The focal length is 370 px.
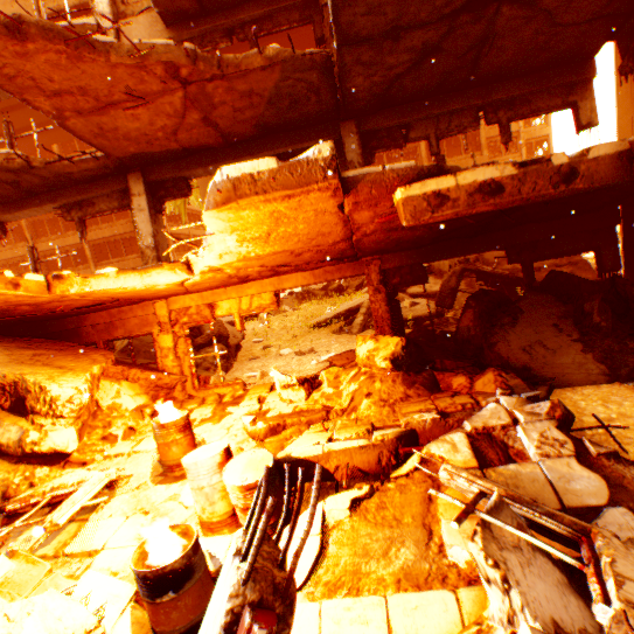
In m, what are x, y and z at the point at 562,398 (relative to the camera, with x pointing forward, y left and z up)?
(5.05, -3.43, -1.15)

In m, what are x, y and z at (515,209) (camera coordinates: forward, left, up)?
(5.96, -3.19, 1.70)

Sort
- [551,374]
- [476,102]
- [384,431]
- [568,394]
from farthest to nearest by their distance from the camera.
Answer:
[476,102], [551,374], [568,394], [384,431]

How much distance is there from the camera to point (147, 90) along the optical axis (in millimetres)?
6419

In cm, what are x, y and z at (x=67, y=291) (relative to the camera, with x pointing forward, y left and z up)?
(636, 413, 41)

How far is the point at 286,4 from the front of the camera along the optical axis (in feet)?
27.8

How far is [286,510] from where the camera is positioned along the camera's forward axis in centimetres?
138

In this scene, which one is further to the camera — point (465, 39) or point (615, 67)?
point (615, 67)

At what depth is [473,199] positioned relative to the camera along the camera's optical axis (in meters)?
3.55

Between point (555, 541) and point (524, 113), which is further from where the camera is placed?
point (524, 113)

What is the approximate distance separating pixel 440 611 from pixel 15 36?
7939 mm

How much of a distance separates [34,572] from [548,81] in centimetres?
1108

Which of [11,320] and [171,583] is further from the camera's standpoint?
[11,320]

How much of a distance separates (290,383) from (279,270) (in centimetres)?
237

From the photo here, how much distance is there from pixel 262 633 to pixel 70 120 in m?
8.38

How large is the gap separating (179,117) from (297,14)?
3.88 metres

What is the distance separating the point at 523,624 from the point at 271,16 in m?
10.9

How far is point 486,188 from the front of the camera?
351 cm

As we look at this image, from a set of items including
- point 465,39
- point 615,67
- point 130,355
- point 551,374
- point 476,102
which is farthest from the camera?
point 615,67

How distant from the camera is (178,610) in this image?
2.96 metres

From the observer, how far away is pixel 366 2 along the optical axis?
5291 mm

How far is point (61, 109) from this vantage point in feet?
21.4

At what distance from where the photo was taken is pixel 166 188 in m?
9.05
